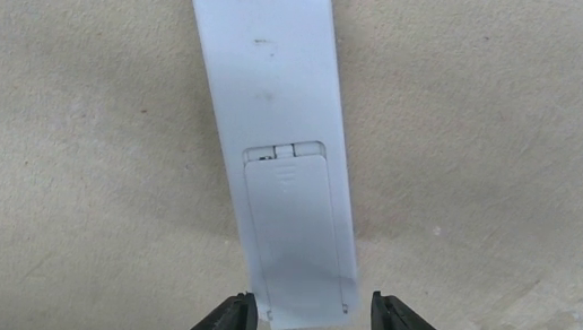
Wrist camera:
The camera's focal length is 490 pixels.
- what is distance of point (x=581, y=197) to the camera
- Approximately 16.3 centimetres.
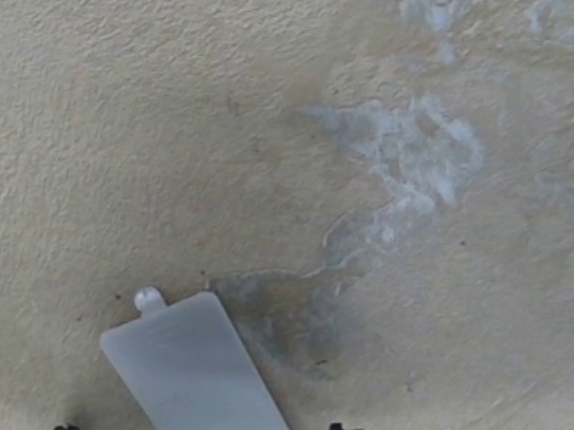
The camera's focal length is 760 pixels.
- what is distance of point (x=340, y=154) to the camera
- Approximately 12.9 centimetres.
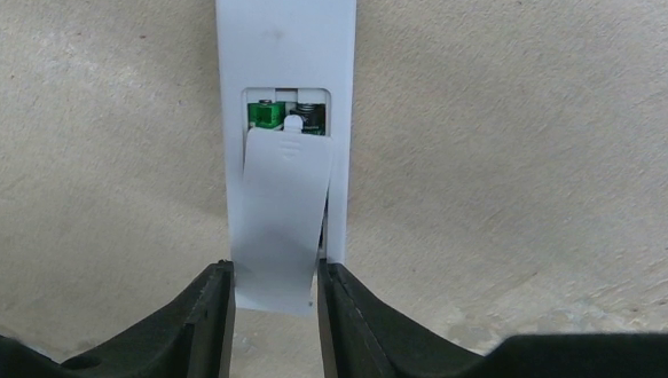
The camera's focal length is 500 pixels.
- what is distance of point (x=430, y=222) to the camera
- Approximately 17.2 centimetres.
